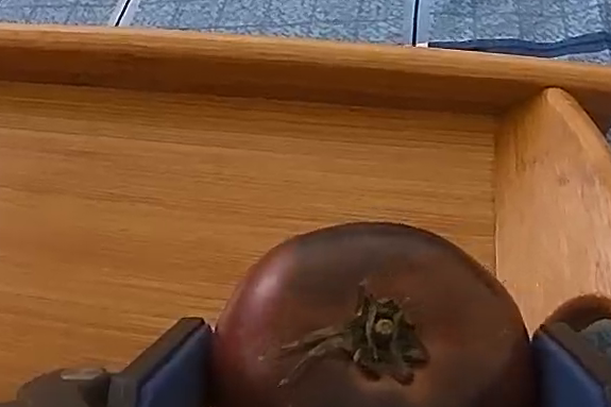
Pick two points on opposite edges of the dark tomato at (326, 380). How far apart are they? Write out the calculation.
Physical span ≈ 5.4 cm
Endpoints: (211, 380), (535, 380)
Span in pixels = 535 - 211 = 324 px
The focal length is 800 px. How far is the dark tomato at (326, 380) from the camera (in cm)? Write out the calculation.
Depth = focal length · physical span / span in pixels = 800 · 5.4 / 324 = 13.3 cm
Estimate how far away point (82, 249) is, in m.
0.201
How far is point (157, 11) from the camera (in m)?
0.281
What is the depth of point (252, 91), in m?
0.237
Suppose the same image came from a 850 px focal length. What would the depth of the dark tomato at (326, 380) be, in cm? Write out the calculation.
Depth = focal length · physical span / span in pixels = 850 · 5.4 / 324 = 14.2 cm
